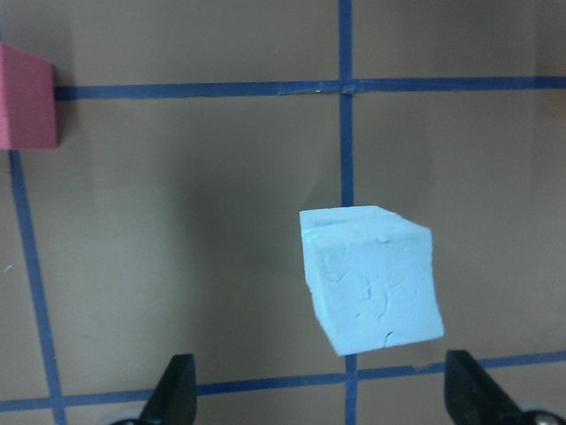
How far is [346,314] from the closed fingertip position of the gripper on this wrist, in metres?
0.053

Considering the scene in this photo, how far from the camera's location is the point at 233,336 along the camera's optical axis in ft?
1.086

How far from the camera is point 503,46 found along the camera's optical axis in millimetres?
311

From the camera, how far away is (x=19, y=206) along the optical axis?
0.299 m

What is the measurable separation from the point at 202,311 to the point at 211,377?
2.27 inches

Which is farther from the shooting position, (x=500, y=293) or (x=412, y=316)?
(x=500, y=293)

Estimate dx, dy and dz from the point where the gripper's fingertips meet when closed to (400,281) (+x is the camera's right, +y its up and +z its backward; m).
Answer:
(0.046, 0.023, -0.050)

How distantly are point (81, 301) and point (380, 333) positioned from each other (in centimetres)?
23.0

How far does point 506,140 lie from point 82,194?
1.074 feet

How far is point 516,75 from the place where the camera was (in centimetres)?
31.6

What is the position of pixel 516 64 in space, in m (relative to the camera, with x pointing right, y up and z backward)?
(0.177, 0.115, -0.314)

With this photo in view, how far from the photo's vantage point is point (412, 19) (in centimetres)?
30.2

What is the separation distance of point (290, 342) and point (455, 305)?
0.142 meters

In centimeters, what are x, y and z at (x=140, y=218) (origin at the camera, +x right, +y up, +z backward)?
(-10.9, -0.3, -30.9)

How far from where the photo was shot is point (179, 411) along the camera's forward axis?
124 millimetres

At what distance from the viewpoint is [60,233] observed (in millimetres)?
305

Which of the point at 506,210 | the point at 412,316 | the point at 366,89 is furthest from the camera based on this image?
the point at 506,210

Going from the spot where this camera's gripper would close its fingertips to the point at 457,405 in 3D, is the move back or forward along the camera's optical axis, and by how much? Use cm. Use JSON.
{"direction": "back", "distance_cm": 2.7}

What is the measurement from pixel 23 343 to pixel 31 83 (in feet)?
0.644

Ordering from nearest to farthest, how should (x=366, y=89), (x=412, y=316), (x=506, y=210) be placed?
(x=412, y=316) < (x=366, y=89) < (x=506, y=210)

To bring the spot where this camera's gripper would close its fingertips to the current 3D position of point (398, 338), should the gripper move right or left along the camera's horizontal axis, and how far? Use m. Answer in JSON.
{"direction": "right", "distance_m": 0.047}

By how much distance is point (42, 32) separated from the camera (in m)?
0.281

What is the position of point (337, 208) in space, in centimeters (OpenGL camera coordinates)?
(4.0, 0.4, -31.8)

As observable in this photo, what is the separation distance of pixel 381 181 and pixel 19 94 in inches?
9.87

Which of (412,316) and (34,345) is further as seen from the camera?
(34,345)

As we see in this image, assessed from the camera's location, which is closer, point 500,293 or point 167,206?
point 167,206

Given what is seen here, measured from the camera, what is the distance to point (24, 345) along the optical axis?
1.038 ft
